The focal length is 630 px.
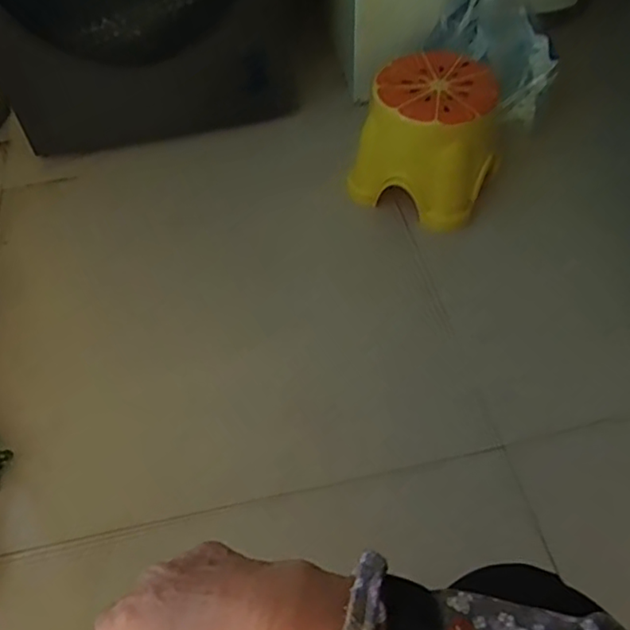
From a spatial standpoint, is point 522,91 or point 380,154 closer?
point 380,154

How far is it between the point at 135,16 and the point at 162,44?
69 mm

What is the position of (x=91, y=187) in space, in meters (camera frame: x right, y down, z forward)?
(-0.500, -0.285, 1.413)

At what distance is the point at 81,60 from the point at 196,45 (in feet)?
0.734

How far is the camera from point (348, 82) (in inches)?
59.50

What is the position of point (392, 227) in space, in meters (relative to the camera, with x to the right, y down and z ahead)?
(0.155, -0.174, 1.267)

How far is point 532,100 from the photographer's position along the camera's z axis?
1359 mm

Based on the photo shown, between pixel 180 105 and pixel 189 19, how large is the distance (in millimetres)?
174

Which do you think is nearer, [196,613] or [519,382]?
[196,613]

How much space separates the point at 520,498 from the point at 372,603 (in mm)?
733

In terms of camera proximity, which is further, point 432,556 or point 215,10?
point 215,10

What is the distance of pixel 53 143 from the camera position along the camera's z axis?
4.531 ft

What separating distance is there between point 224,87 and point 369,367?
688 millimetres

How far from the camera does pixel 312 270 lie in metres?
1.444

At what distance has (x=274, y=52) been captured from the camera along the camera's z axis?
132.1cm

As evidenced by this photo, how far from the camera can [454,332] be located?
4.084ft

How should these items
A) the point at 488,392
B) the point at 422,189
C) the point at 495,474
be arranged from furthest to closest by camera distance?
the point at 488,392 > the point at 422,189 > the point at 495,474

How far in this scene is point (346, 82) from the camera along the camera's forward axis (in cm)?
150.9

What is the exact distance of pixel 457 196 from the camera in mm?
1182

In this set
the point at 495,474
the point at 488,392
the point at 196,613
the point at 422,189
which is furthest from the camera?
the point at 488,392

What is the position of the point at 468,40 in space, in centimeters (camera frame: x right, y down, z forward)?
(30.2, -53.9, 125.3)

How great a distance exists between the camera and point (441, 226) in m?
1.247

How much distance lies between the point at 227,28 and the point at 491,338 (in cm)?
79.5
